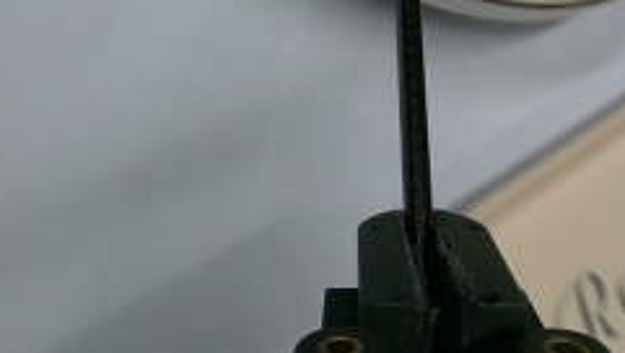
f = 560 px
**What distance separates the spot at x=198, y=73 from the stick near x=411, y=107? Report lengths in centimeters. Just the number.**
11.2

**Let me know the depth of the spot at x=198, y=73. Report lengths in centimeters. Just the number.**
20.0

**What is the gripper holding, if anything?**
It is holding a thin, dark, stick-like object.

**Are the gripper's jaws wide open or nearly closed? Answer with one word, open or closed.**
Closed

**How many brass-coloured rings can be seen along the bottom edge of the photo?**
Two rings

